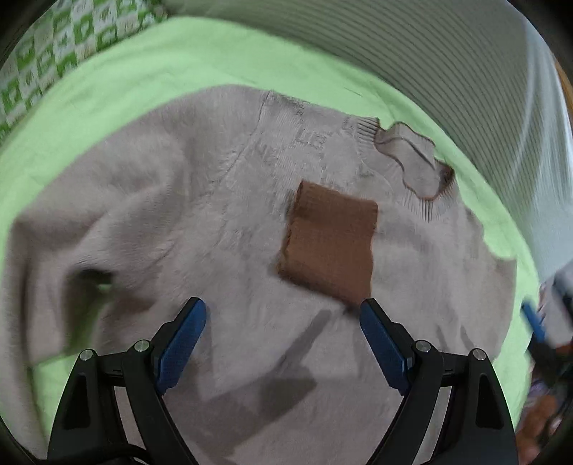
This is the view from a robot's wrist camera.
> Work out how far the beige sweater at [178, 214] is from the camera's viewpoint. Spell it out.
twelve centimetres
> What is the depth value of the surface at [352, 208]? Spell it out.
fifteen centimetres
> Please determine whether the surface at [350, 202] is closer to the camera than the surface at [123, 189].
no
